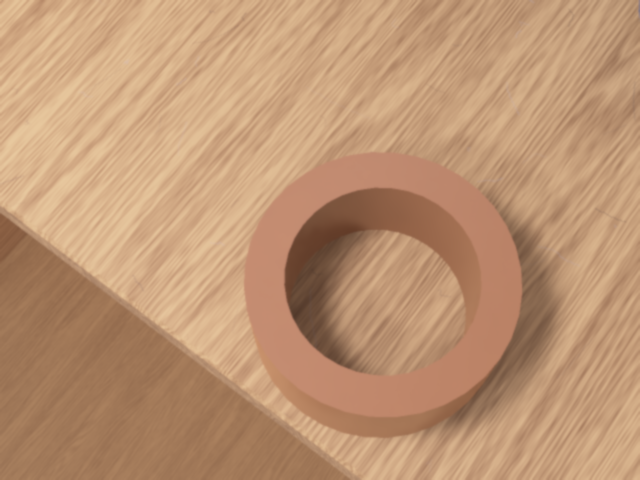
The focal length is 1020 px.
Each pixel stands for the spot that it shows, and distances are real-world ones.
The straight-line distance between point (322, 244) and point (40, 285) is 1.037 meters.
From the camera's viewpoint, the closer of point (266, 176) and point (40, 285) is point (266, 176).
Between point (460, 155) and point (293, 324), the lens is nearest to point (293, 324).
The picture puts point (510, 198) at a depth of 0.456 meters.
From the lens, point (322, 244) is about 0.446 meters away.
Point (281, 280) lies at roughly 0.394 meters from the camera.
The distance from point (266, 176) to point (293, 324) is 0.096 meters.
